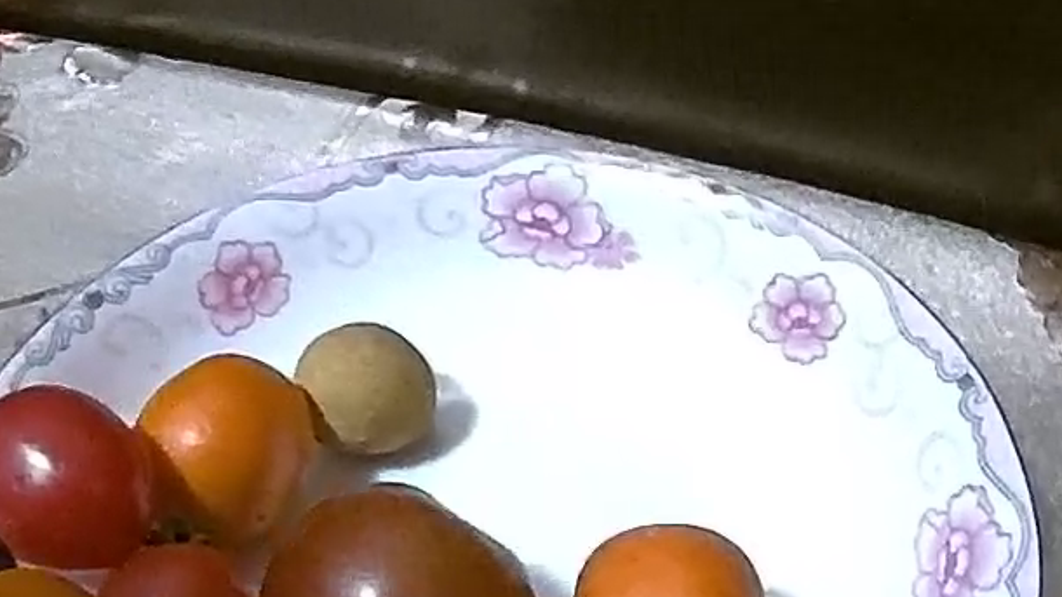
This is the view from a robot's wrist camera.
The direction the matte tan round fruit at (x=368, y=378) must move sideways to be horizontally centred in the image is right.
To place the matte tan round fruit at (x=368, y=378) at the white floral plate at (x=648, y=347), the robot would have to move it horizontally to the right in the image.
